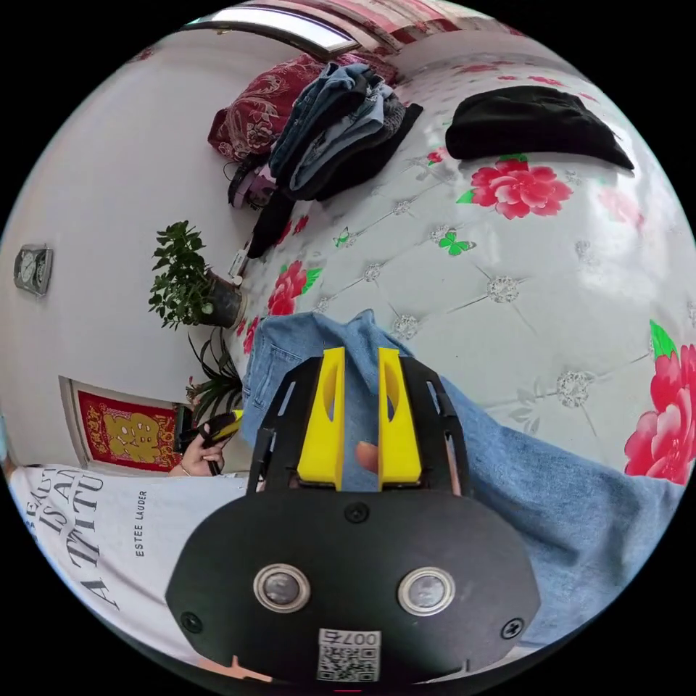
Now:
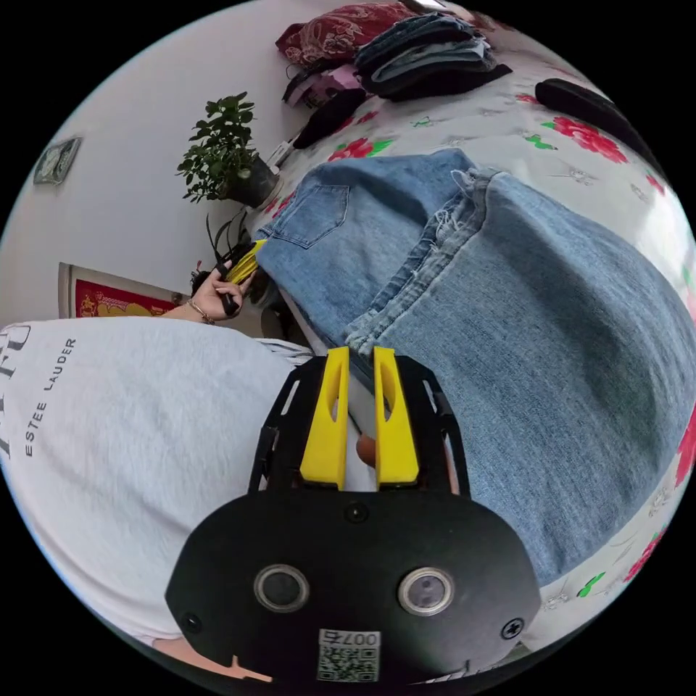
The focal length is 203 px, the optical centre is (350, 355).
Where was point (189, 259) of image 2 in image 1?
[181, 372]
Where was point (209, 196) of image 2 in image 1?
[184, 321]
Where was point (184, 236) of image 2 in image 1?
[172, 354]
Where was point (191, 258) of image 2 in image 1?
[182, 372]
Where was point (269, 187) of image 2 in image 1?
[235, 308]
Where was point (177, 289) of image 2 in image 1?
[176, 399]
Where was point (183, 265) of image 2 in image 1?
[177, 379]
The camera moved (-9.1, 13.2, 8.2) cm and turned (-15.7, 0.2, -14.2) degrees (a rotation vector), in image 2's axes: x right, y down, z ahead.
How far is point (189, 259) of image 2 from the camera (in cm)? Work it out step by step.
In image 1: (181, 372)
Lens distortion: too large to triangulate
Estimated depth ~ 86.4 cm
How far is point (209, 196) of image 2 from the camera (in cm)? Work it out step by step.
In image 1: (184, 321)
Lens distortion: too large to triangulate
Estimated depth ~ 55.1 cm
